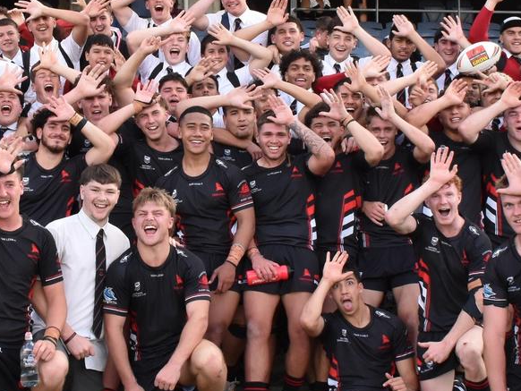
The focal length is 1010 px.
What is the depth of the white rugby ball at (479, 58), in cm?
780.1
